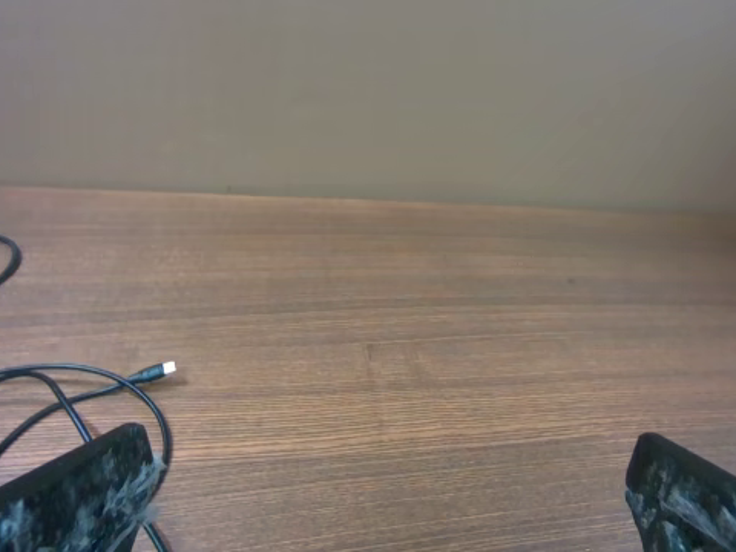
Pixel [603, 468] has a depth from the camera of 30 cm.
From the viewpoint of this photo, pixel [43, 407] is 31 cm away.
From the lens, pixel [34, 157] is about 55 cm away.
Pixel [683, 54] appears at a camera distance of 58 cm.
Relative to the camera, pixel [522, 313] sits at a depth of 44 cm.
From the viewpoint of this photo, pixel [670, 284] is 51 cm away.
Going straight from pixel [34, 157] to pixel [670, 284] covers 70 cm.
